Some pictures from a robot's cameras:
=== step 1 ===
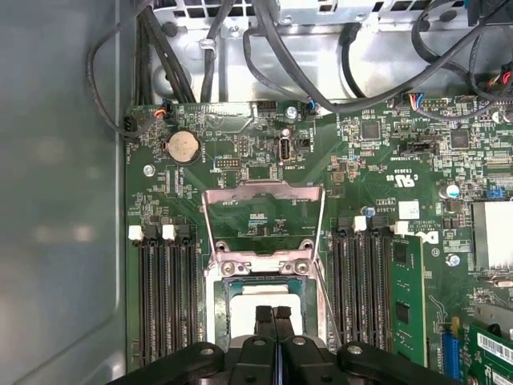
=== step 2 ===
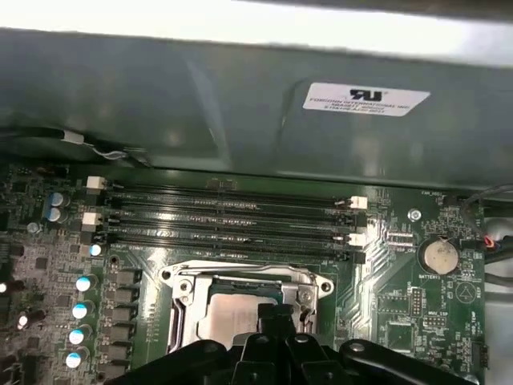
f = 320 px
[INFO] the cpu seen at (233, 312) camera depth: 7 inches
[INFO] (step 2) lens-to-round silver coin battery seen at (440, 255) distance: 7 inches
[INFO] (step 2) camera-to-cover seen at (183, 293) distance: 7 inches
